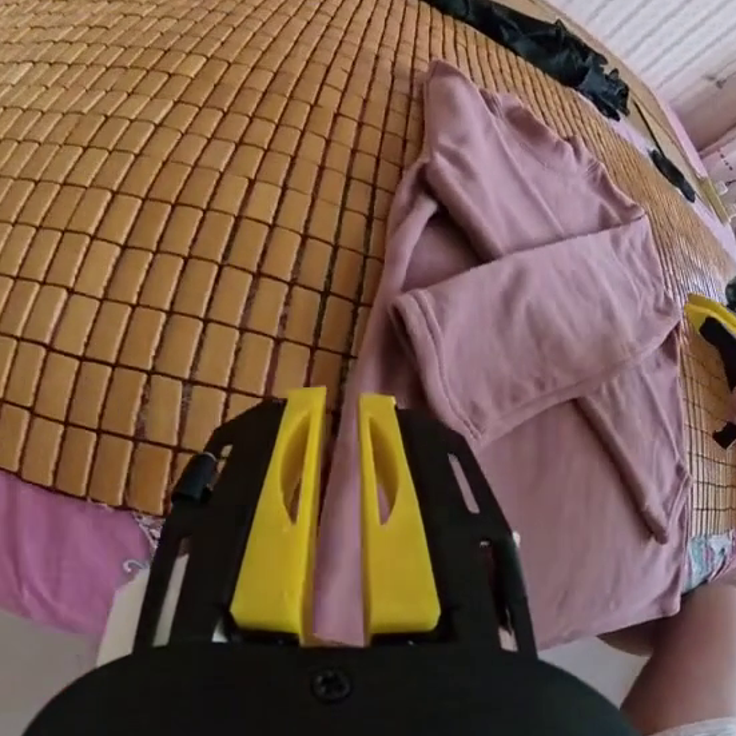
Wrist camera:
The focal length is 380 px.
distance from camera to the spot at (422, 287)? Report lengths in inches. No need to be exact.
Answer:
11 in
Guess how far the spot at (230, 197) is from the lens. Report lengths in inches. No need to be exact.
Answer:
10 in
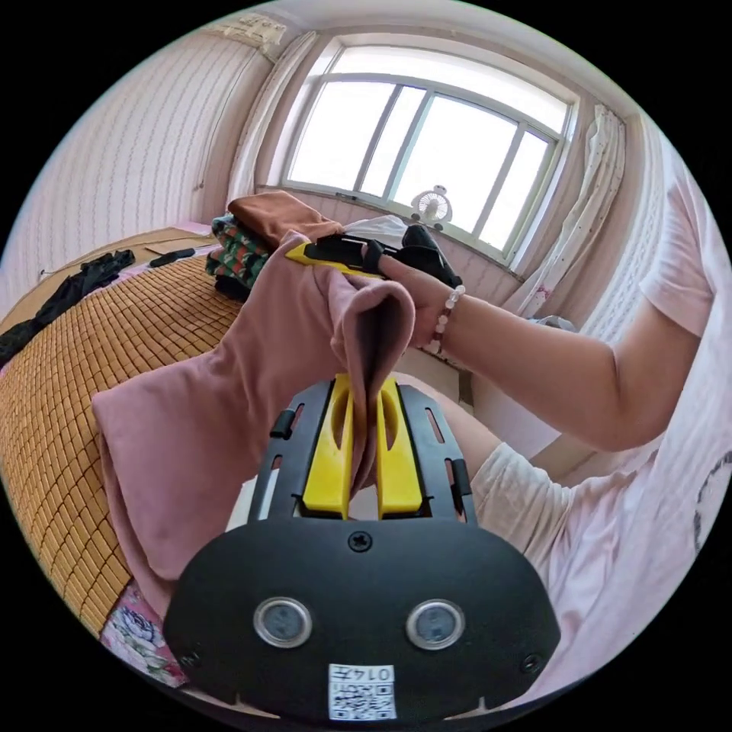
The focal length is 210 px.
distance from camera to the spot at (207, 300)? Report lengths in inches. No need to be exact.
Answer:
17 in
Guess how far the spot at (304, 445) is from the lens. Report lengths in inches. No need to be exact.
Answer:
3 in
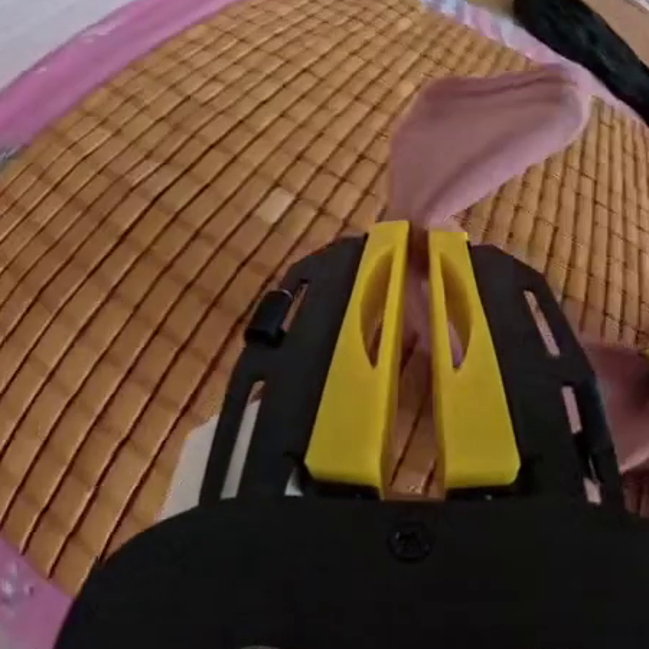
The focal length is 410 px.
distance from camera to the spot at (607, 104)? Report lengths in inches. No need to be exact.
Answer:
14 in
Guess how far the spot at (319, 570) is from the lens. Report lengths in inches. No need to be exact.
Answer:
2 in
